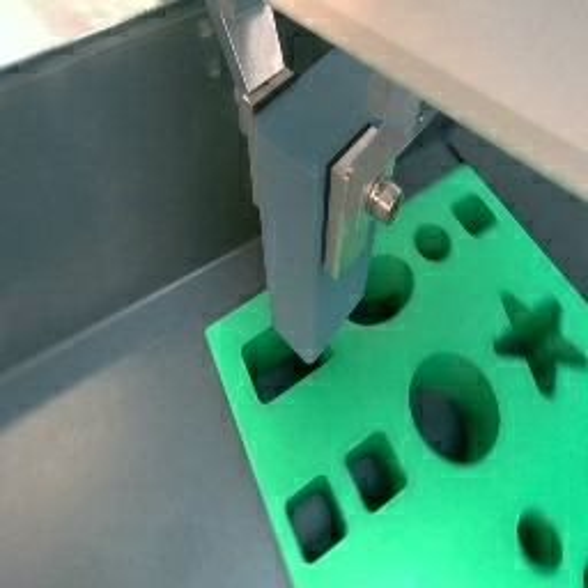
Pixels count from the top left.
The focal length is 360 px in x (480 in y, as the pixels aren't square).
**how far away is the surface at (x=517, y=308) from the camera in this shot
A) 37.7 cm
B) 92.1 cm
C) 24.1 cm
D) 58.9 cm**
C

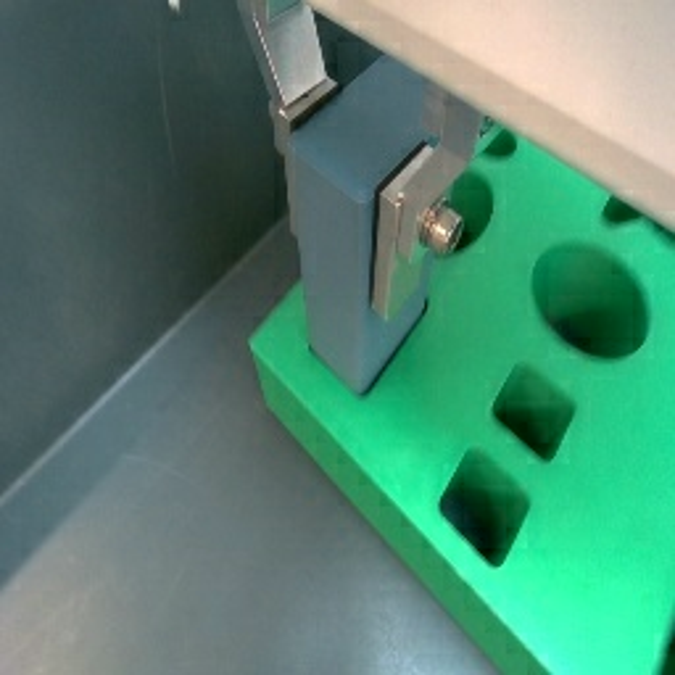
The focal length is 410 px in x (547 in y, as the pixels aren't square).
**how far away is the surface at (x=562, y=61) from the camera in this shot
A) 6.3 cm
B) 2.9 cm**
A

